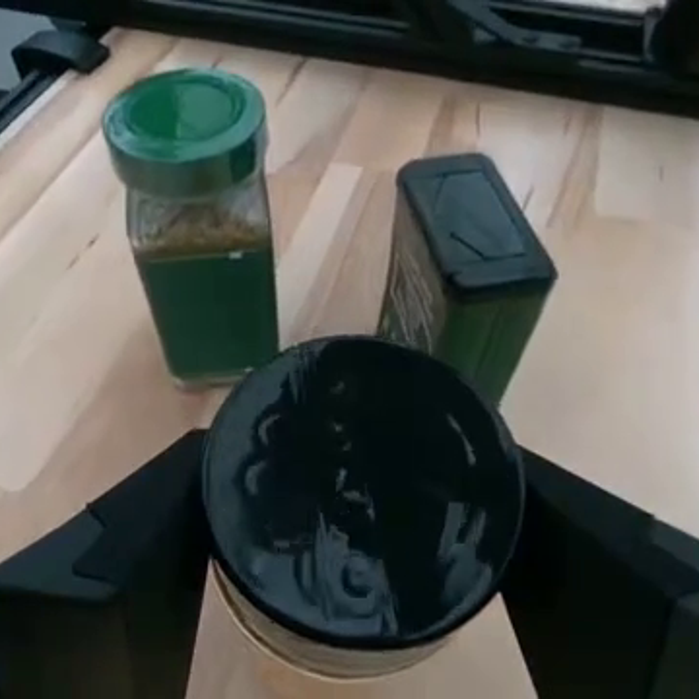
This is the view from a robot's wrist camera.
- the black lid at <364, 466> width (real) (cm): 4.4
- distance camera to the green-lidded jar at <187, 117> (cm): 17.3
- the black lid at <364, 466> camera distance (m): 0.086
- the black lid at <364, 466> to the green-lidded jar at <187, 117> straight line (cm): 12.5
